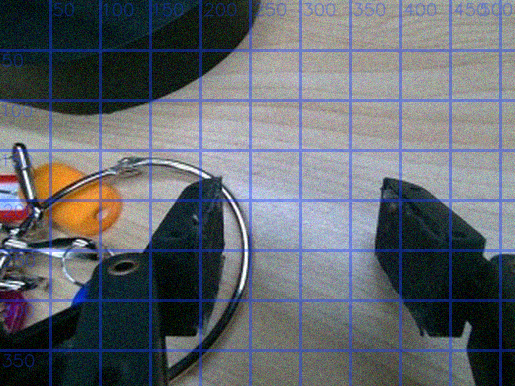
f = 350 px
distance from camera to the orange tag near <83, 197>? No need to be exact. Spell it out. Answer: One hundred thirty-eight millimetres
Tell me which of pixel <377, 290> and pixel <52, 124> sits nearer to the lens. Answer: Pixel <377, 290>
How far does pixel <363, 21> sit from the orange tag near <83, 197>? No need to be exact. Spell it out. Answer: One hundred fifty millimetres
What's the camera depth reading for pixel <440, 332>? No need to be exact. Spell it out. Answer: Seventy-one millimetres
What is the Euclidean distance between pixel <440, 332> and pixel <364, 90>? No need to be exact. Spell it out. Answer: One hundred three millimetres
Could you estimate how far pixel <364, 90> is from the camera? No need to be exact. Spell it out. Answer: One hundred forty-five millimetres
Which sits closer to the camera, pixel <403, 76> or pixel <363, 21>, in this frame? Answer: Pixel <403, 76>
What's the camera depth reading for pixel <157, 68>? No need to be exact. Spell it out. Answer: One hundred fifty-three millimetres
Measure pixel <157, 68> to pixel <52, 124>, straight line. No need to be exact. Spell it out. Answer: Sixty-two millimetres
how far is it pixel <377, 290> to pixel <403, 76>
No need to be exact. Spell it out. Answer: Ninety-three millimetres
